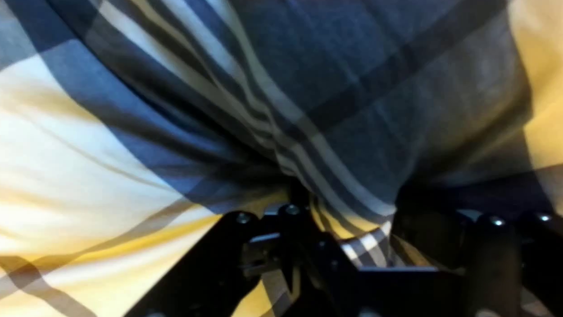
**Question:** Tell which is farther away: the point at 493,207 or the point at 433,238.
**Answer:** The point at 493,207

**Question:** Tell me how far into the scene the point at 460,296 sits, measured from the camera.
**Answer:** Approximately 3.0 inches

**Question:** The point at 537,304 is it farther from camera than the point at 478,282? Reply YES or NO.
**Answer:** YES

**Question:** What's the length of the vector from the point at 493,207 to the point at 433,238?
**Answer:** Approximately 1.9 inches

**Question:** Can you tell how far the point at 154,289 is from the camera?
**Answer:** Approximately 3.4 inches

**Question:** In the actual world, the point at 154,289 is how far from the point at 478,282?
**Answer:** Approximately 3.2 inches

**Question:** The point at 501,250 is how far from the camera?
**Answer:** Approximately 3.5 inches

